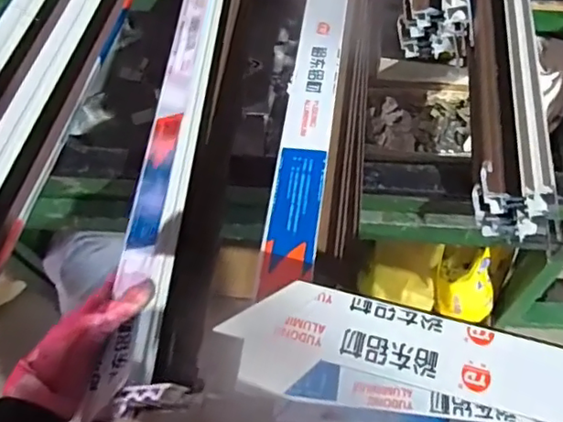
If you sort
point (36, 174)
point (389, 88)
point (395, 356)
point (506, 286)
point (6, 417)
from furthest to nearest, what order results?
point (506, 286) → point (389, 88) → point (36, 174) → point (6, 417) → point (395, 356)

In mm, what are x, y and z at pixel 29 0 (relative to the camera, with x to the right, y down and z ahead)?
(-352, -299, 794)

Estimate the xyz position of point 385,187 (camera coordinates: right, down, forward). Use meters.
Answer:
(0.125, -0.029, 0.660)

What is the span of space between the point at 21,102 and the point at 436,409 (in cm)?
59.0

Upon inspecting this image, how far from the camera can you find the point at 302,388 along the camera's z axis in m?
0.435

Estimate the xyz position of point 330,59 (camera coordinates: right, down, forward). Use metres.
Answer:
(0.052, -0.158, 0.563)

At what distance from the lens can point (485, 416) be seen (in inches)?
16.28

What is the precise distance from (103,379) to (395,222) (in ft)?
1.369

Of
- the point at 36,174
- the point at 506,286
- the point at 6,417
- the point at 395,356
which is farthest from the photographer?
the point at 506,286

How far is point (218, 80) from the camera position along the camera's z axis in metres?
0.716

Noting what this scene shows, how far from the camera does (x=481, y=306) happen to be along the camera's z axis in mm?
1095

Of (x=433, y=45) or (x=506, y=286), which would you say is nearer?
(x=433, y=45)

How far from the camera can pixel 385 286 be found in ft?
3.555

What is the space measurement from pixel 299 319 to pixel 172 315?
25.9 cm

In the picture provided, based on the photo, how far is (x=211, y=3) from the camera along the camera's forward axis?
0.722 metres

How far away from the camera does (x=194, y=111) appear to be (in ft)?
2.164

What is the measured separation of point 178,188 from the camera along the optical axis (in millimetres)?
620

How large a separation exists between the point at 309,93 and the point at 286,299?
23.4 cm

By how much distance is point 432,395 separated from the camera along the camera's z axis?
422mm

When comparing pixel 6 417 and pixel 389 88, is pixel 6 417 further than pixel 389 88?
No

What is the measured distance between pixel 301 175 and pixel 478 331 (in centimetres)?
20.7

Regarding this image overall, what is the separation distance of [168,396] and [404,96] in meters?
0.557
